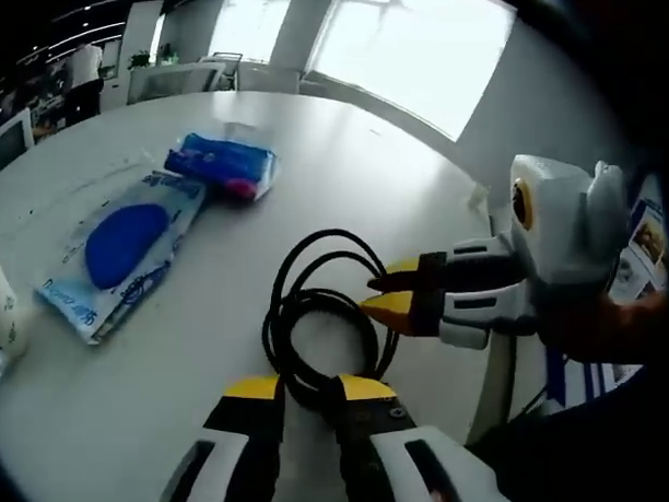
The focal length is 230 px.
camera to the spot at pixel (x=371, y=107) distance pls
6.5ft

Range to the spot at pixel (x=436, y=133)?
5.7ft

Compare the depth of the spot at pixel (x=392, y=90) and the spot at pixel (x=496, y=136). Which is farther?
the spot at pixel (x=392, y=90)

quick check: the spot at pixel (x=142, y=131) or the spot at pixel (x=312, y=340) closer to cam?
the spot at pixel (x=312, y=340)

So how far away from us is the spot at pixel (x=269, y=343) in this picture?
0.6ft

